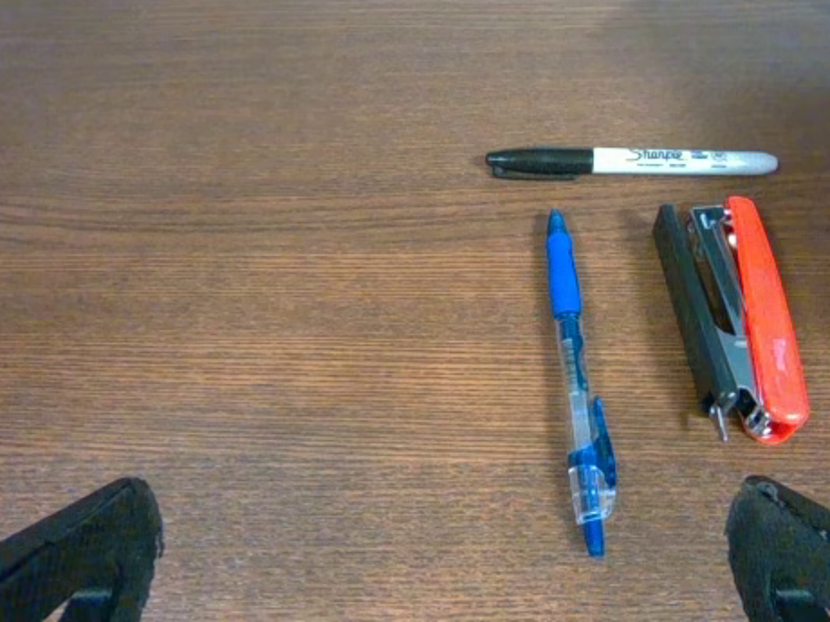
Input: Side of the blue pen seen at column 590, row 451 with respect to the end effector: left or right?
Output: right
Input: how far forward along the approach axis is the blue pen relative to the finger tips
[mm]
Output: 87 millimeters
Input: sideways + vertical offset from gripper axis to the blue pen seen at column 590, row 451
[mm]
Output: 49 millimeters to the right / 63 millimeters down
